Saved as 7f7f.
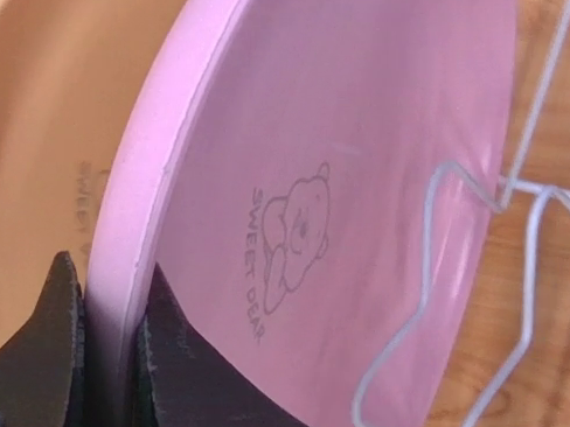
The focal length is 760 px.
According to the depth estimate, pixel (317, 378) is 0.200 meters from the camera.
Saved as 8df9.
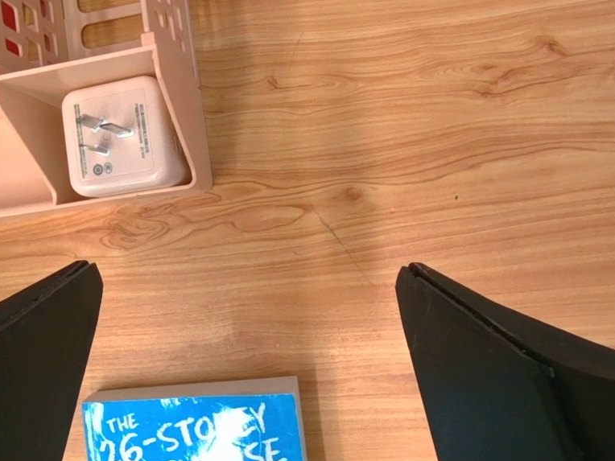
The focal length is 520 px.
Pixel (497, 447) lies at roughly 0.095 meters from the camera.
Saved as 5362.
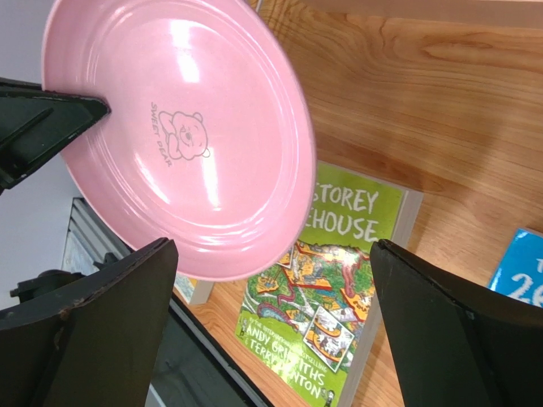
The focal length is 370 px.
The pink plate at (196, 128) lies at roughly 0.227 meters from the camera.
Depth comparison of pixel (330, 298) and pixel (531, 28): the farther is pixel (330, 298).
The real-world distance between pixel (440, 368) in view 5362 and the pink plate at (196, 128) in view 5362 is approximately 0.187 meters.
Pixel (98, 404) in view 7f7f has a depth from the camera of 0.077 meters.
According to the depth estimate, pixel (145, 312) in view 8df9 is 0.317 meters from the camera.
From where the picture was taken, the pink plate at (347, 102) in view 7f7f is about 0.183 meters away.
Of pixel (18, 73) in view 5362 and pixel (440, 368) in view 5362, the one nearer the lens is pixel (440, 368) in view 5362.
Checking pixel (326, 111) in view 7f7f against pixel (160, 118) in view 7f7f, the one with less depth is pixel (160, 118) in view 7f7f.
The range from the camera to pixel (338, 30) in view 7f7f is 0.170 meters.
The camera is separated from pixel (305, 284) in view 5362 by 0.313 meters.
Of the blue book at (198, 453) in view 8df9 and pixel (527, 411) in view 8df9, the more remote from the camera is the blue book at (198, 453) in view 8df9.
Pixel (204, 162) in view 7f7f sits 0.141 meters from the camera.
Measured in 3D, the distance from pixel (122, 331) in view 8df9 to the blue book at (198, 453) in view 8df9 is 0.087 meters.
